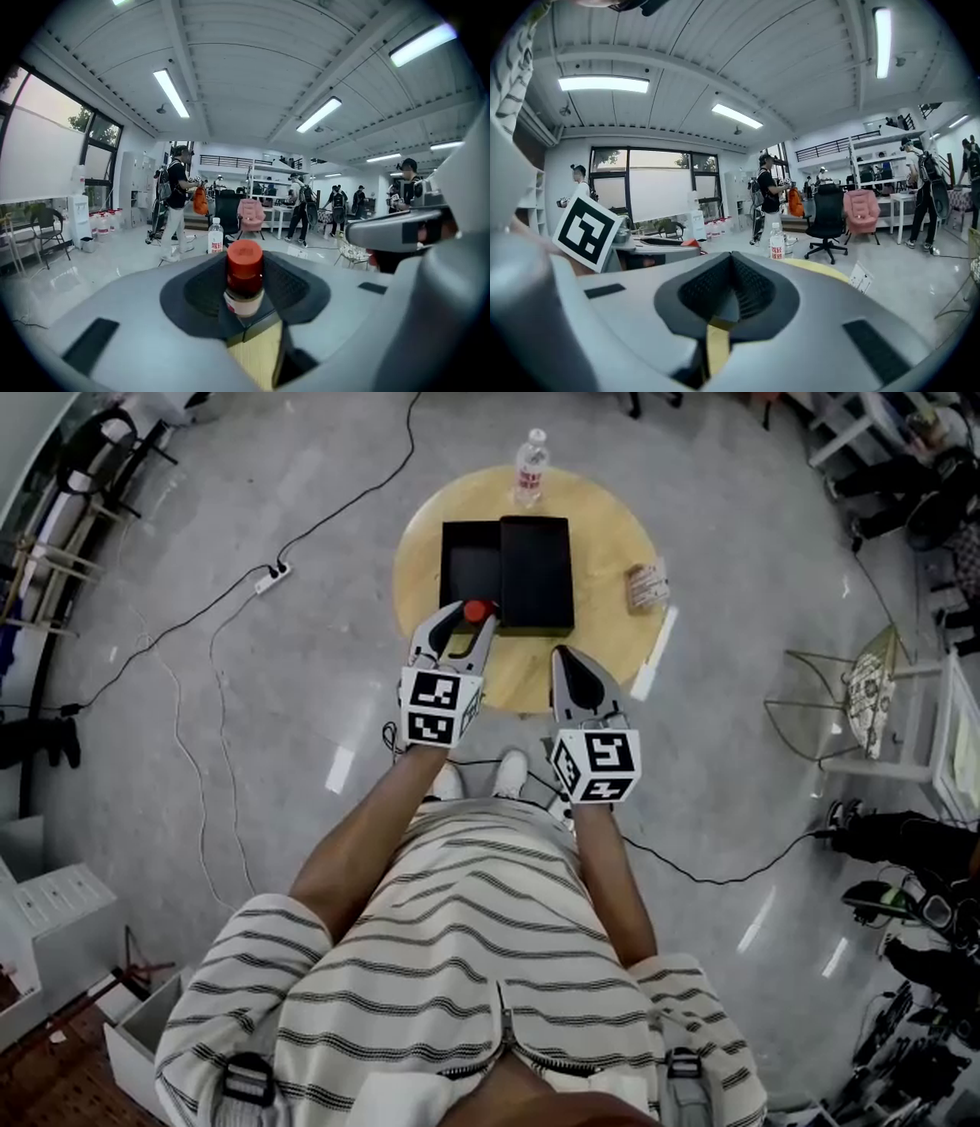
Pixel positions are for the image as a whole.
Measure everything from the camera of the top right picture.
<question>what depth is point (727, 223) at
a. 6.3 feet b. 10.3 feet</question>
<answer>b.</answer>
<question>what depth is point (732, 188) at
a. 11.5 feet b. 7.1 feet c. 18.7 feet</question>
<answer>a.</answer>
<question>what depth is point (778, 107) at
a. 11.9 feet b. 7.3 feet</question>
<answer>b.</answer>
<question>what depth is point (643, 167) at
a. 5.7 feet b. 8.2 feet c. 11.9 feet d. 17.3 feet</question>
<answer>b.</answer>
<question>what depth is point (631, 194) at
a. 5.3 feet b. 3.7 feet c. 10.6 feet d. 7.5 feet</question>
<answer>d.</answer>
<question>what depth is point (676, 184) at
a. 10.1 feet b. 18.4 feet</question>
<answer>a.</answer>
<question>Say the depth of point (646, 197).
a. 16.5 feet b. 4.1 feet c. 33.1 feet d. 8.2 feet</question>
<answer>d.</answer>
